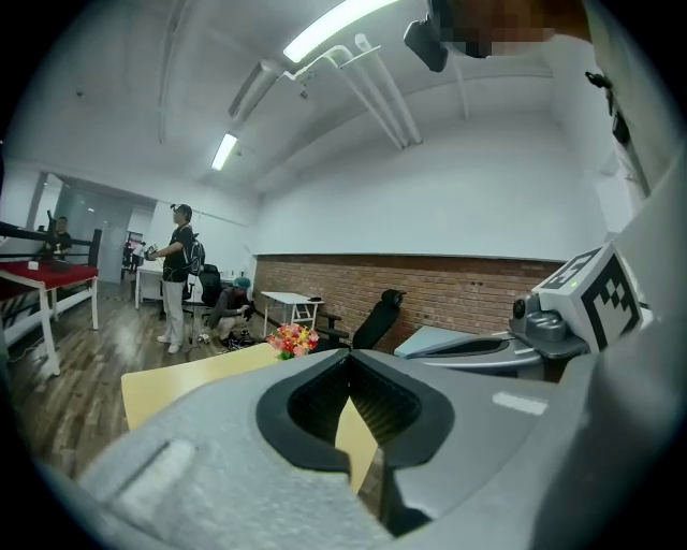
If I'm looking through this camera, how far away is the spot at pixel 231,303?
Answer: 181cm.
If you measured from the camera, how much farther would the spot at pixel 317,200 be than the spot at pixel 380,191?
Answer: 69cm.
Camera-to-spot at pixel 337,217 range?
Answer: 215cm.
